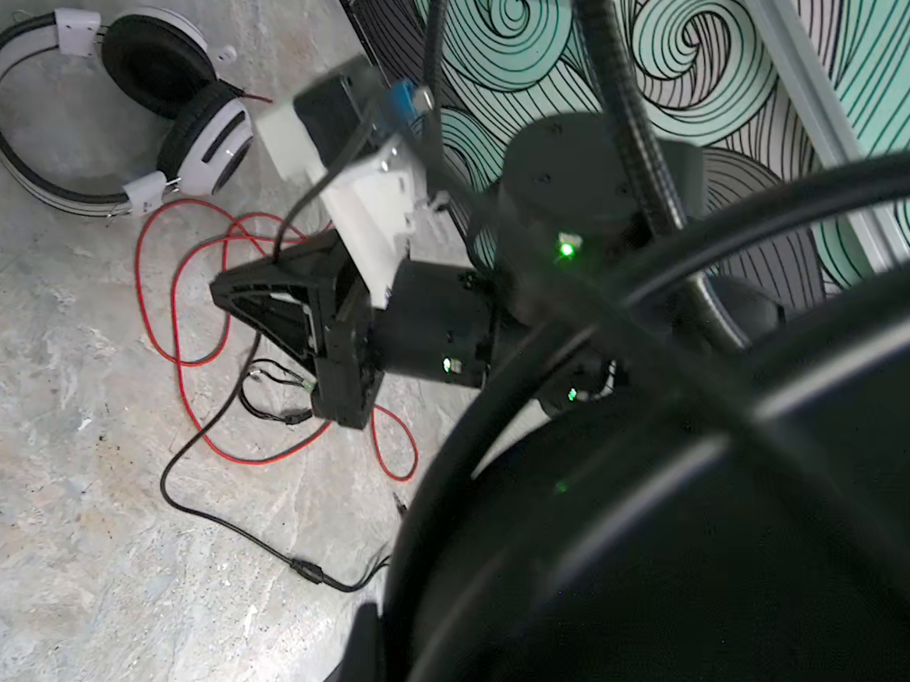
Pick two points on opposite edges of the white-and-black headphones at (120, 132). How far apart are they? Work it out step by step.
Actual size: about 17.1 cm
Endpoints: (86, 11), (143, 212)
Apparent size = sqrt((143 - 86)^2 + (212 - 11)^2) = 209 px
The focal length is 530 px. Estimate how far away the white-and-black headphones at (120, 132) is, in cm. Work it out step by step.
Depth = focal length * actual size / apparent size = 530 * 17.1 / 209 = 43.4 cm
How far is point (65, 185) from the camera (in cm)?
46.4
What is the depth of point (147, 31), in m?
0.455
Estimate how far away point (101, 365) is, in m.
0.439
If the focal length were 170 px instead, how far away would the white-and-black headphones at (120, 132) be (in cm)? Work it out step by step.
Depth = focal length * actual size / apparent size = 170 * 17.1 / 209 = 13.9 cm
